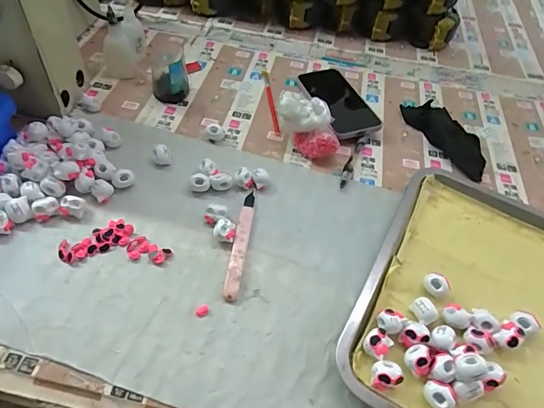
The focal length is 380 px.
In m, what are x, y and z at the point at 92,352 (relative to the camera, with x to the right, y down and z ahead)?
(-0.158, 0.130, 0.335)

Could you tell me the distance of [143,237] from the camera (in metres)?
0.414

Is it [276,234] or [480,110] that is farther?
[480,110]

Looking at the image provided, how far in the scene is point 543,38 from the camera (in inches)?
31.48

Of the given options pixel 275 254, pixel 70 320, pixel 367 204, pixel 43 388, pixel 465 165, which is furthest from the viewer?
pixel 465 165

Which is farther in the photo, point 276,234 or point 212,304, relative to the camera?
point 276,234

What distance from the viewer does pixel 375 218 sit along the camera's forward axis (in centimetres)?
46.4

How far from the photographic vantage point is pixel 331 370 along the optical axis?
0.346 m

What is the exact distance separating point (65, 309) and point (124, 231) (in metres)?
0.093

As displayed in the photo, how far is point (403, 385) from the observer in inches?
13.44

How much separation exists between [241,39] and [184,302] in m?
0.523

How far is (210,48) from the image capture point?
2.228 feet

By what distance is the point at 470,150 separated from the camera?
0.538 meters

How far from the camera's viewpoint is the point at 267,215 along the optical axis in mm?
454

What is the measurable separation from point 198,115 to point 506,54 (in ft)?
2.035

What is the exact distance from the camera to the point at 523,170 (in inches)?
21.52

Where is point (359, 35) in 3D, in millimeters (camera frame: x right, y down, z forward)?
(168, -325, 736)

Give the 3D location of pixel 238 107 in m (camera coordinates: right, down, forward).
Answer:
(-0.052, -0.147, 0.580)

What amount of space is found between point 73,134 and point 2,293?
20.8 centimetres

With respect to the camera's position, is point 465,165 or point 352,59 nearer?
point 465,165

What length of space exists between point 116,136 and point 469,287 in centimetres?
45.8

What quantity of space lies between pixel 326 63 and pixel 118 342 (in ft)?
1.801

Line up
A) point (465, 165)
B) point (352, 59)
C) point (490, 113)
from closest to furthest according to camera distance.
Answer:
point (465, 165)
point (490, 113)
point (352, 59)
